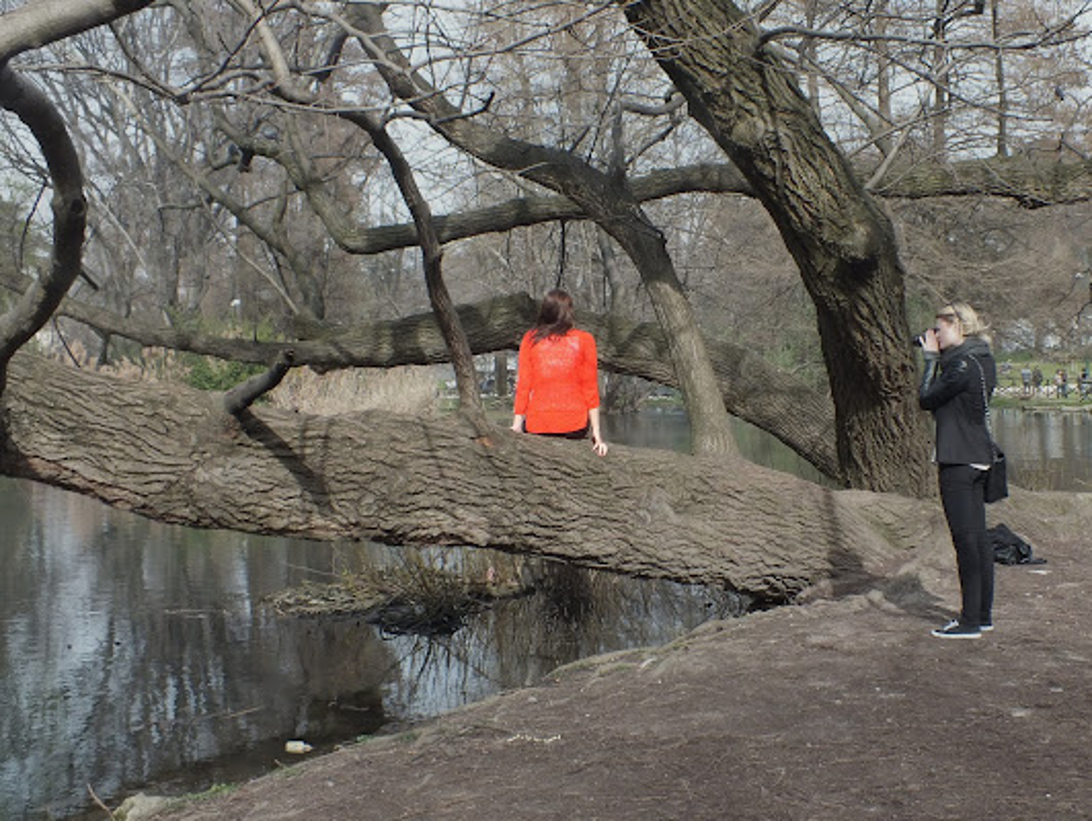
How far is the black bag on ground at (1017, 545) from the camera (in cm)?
730.5
